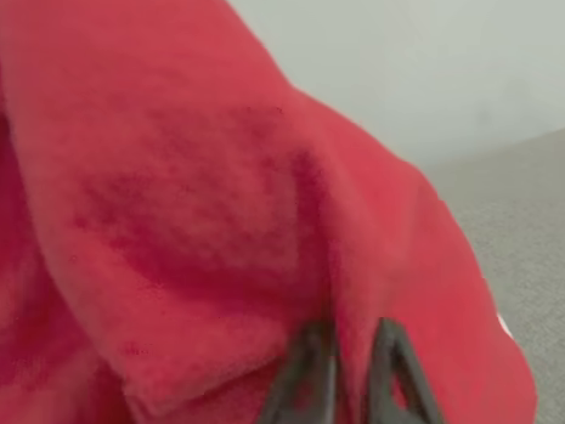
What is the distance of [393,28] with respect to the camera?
694 millimetres

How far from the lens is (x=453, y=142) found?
32.57 inches

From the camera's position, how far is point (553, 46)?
87.1cm

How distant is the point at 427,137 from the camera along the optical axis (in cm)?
79.7

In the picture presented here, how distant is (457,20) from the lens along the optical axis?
74.3 cm

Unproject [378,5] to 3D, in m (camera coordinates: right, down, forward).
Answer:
(0.105, -0.224, 0.673)

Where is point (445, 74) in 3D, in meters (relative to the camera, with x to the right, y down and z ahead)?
(0.208, -0.176, 0.770)

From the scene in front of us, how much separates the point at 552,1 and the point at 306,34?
41.8cm

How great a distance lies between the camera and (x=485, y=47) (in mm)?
791

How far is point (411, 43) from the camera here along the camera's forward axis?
0.719 meters

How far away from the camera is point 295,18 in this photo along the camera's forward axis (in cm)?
62.2

